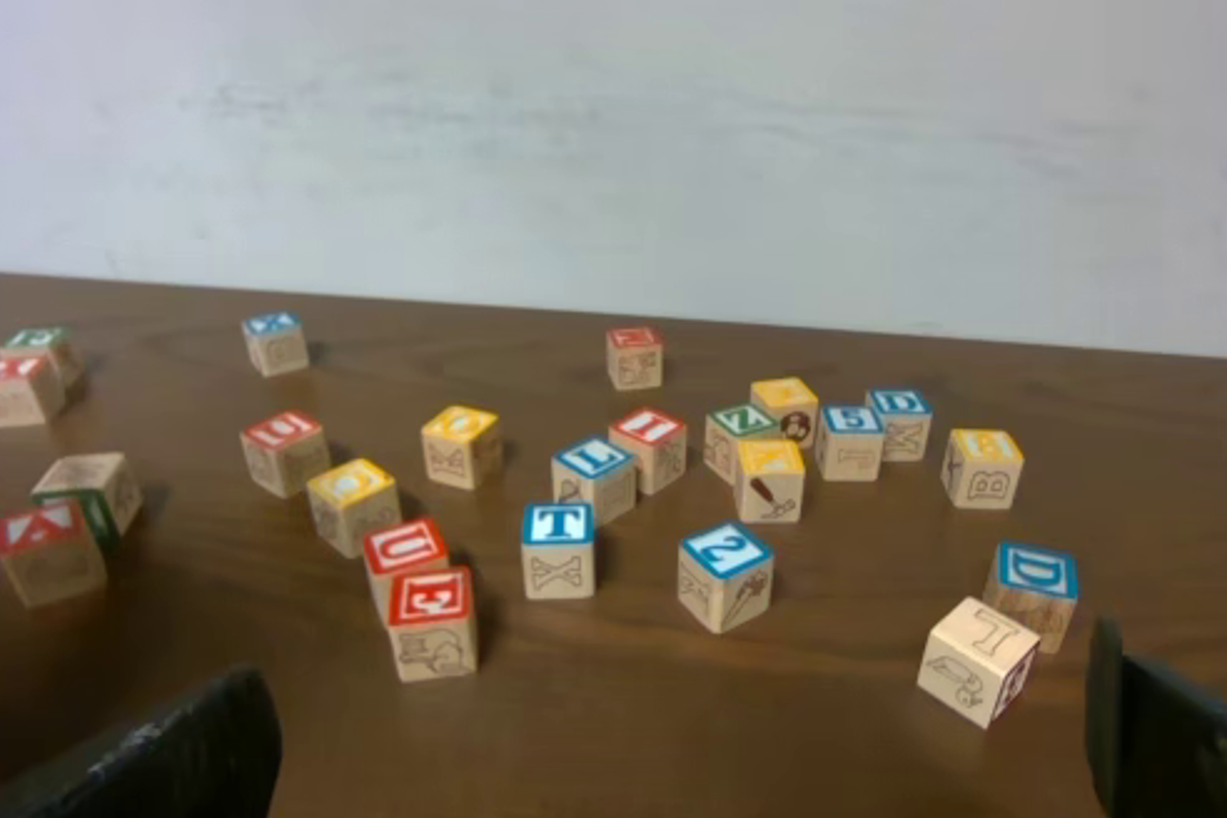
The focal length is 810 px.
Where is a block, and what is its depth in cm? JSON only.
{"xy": [978, 644], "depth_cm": 29.8}
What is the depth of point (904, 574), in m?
0.374
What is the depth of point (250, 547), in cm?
37.9
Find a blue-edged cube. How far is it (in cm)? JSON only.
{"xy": [559, 524], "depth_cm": 34.8}
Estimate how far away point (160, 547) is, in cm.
37.7
